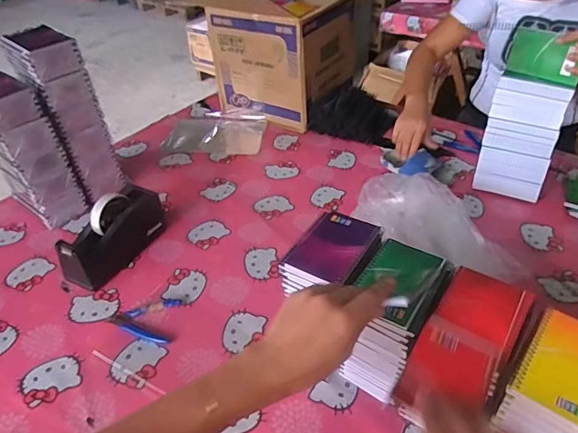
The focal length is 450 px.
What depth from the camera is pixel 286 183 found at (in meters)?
1.072

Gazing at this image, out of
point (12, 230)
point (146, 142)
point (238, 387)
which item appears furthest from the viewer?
point (146, 142)

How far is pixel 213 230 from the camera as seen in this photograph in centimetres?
94.4

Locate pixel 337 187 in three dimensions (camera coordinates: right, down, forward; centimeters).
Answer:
(11.4, -6.8, 105.0)

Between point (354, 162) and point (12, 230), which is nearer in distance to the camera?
point (12, 230)

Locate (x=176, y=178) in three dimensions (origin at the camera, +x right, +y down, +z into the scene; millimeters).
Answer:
(-281, -94, 1131)

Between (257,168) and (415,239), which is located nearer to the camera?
(415,239)

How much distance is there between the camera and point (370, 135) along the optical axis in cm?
120.7

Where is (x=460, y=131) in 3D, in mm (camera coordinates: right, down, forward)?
(478, -238, 1246)

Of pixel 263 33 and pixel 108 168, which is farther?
pixel 263 33

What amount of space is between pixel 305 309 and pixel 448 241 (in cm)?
41.8

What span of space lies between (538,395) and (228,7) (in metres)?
1.105

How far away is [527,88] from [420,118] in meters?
0.232

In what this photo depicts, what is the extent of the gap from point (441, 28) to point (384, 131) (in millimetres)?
298

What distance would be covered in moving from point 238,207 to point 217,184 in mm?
102

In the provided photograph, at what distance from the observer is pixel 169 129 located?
1.316m

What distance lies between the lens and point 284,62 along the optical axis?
3.890ft

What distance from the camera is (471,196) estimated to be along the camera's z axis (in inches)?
39.50

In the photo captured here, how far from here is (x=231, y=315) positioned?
76.3cm

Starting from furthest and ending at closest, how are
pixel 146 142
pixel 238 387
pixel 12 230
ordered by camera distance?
pixel 146 142 > pixel 12 230 > pixel 238 387

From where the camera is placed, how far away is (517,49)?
897mm

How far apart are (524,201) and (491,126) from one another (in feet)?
0.608

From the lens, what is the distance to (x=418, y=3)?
2.372m
